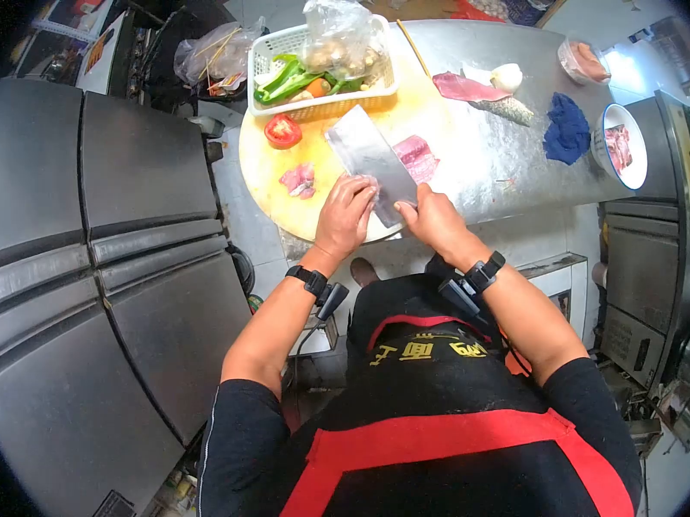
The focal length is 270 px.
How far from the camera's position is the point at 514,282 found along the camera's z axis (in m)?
0.299

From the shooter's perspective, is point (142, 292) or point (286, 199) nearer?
point (286, 199)

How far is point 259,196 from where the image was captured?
49.0 centimetres

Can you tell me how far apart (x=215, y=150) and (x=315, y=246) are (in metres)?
1.261

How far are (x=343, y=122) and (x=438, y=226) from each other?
247 millimetres

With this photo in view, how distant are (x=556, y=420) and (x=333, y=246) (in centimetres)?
39.1

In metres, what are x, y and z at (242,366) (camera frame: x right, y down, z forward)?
(-0.132, 0.136, 0.299)

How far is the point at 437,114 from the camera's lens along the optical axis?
1.443 feet

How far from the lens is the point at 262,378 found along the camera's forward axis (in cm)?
30.2

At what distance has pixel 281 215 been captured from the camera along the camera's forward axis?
1.624 ft

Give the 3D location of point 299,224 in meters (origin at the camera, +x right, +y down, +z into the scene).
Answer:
(-0.087, -0.065, 0.495)

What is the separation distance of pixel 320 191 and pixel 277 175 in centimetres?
9.5

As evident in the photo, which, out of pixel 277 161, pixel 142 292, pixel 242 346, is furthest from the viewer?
pixel 142 292

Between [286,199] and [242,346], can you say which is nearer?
[242,346]

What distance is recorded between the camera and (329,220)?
42.5 centimetres

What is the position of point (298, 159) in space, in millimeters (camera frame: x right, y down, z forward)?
(-90, -190, 481)

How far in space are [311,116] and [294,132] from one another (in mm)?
50

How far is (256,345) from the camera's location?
1.040 feet

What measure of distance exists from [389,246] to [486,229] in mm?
564

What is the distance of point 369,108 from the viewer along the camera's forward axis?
17.52 inches

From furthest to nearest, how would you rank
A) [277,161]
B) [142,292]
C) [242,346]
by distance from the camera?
1. [142,292]
2. [277,161]
3. [242,346]

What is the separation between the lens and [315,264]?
1.391 feet
